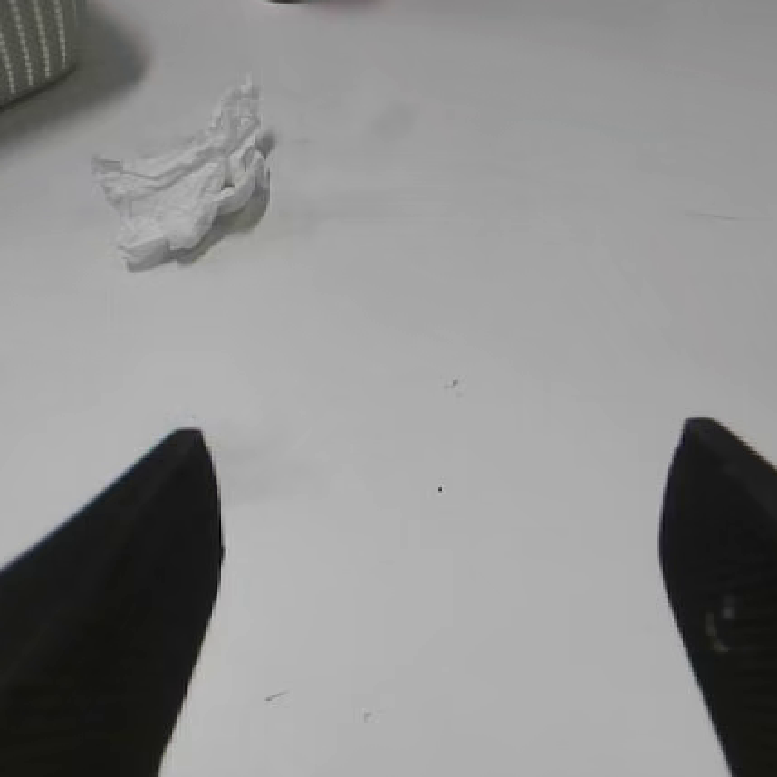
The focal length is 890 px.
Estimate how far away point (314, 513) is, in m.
0.348
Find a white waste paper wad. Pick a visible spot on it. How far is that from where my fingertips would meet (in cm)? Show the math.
Where the fingertips would meet: pixel (448, 499), depth ≈ 12.1 cm
White waste paper wad: pixel (169, 196), depth ≈ 45.0 cm
Ahead = object depth - fingertip depth = 45.0 - 12.1 = 32.9 cm
Right of the fingertips ≈ -14.4 cm
Down from the fingertips ≈ -8.4 cm
Total distance = √(ahead² + right² + down²) = √(32.9² + (-14.4)² + (-8.4)²) = 36.9 cm
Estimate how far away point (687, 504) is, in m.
0.111
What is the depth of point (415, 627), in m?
0.322
